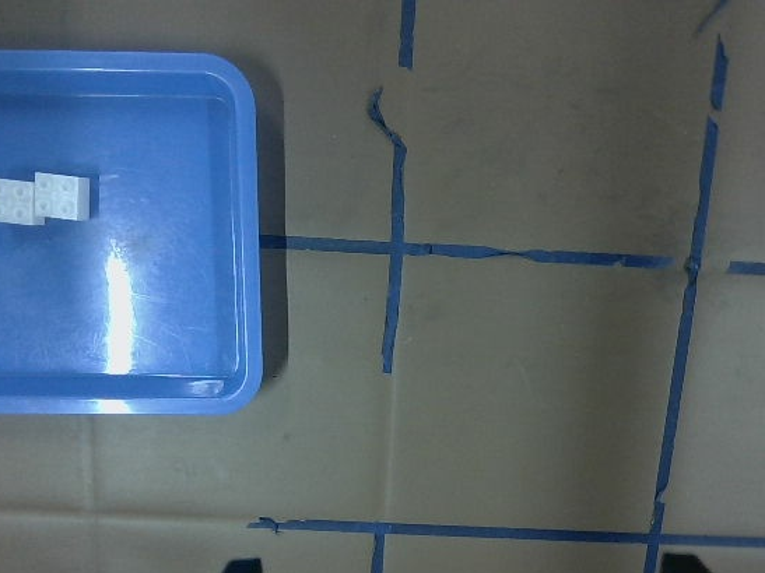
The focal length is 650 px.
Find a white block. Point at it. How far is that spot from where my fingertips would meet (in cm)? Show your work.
Where the fingertips would meet: at (458, 571), depth ≈ 16.0 cm
White block: at (60, 194), depth ≈ 47.6 cm
Ahead = object depth - fingertip depth = 47.6 - 16.0 = 31.6 cm
Right of the fingertips ≈ -26.8 cm
Down from the fingertips ≈ -16.3 cm
Straight-line distance = √(ahead² + right² + down²) = √(31.6² + (-26.8)² + (-16.3)²) = 44.5 cm
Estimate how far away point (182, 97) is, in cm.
48.2
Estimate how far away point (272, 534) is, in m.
0.551
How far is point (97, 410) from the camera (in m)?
0.493
